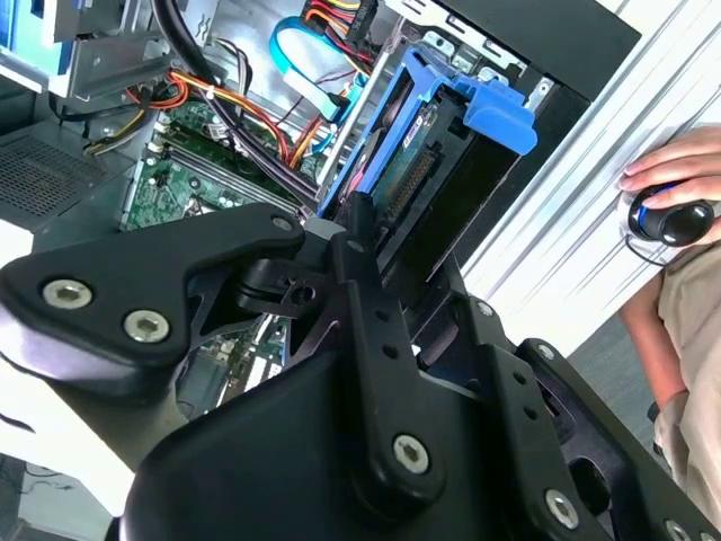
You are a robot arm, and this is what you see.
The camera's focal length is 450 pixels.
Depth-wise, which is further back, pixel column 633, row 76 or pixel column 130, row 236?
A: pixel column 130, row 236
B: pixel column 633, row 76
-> B: pixel column 633, row 76
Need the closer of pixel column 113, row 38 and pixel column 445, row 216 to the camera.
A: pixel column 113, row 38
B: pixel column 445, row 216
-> B: pixel column 445, row 216
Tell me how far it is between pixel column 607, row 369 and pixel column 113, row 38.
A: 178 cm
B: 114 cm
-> A: 178 cm
